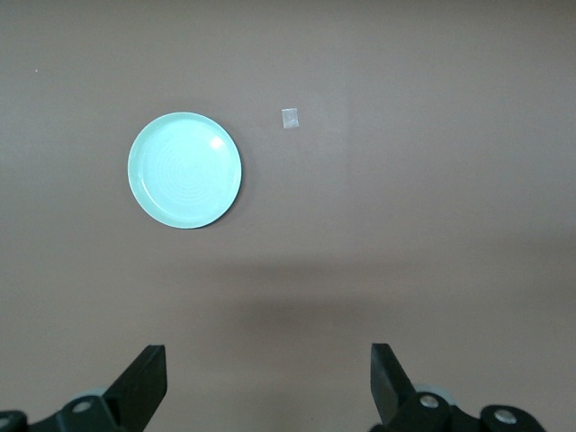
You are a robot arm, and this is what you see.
The distance from the camera to the surface at <184, 71> is 553 mm.
Measured point to point, the surface at <2, 202> and the green plate at <184, 171> are 325 mm apart.
Seen from the camera, the surface at <315, 283> lies at a depth of 587 mm.
Relative to the camera, the green plate at <184, 171> sits at a depth of 570 mm.
The depth of the surface at <485, 136> is 545 mm.
